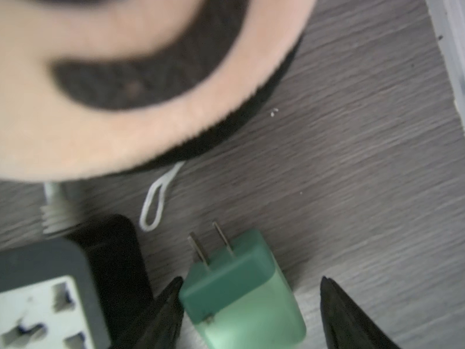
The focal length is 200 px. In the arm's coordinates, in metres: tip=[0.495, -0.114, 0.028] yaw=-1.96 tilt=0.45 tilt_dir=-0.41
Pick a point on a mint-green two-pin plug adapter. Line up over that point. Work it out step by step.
Mint-green two-pin plug adapter: at (243, 287)
Going straight down, the gripper lands at: (257, 287)
Offset right in the picture ≈ -0.006 m
Offset up in the picture ≈ 0.008 m
Picture right, in the arm's axes = (cos(yaw), sin(yaw)) = (cos(-1.96), sin(-1.96)) = (-0.379, -0.925)
Picture up, in the arm's axes = (-sin(yaw), cos(yaw)) = (0.925, -0.379)
Move = offset right * picture right + offset up * picture up = -0.006 * (-0.379, -0.925) + 0.008 * (0.925, -0.379) = (0.010, 0.003) m
New position = tip + move = (0.495, -0.114) + (0.010, 0.003) = (0.505, -0.111) m
Distance to move = sqrt(0.010^2 + 0.003^2) = 0.010 m
Already lined up (within 0.02 m)? 0.010 < 0.02, so yes
